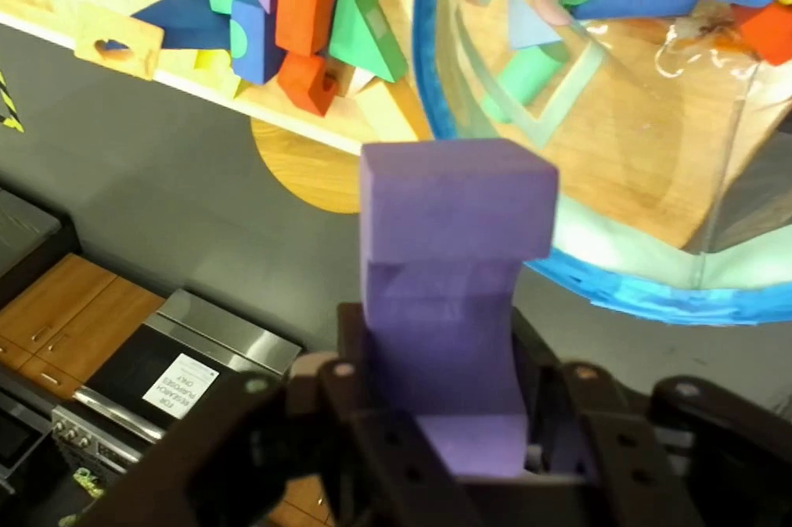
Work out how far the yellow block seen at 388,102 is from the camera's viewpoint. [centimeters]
57.2 centimeters

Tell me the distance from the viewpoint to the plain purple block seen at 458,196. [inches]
4.7 inches

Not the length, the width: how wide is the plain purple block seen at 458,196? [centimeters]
4.2 centimeters

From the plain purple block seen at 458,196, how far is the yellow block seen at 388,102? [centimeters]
48.1 centimeters

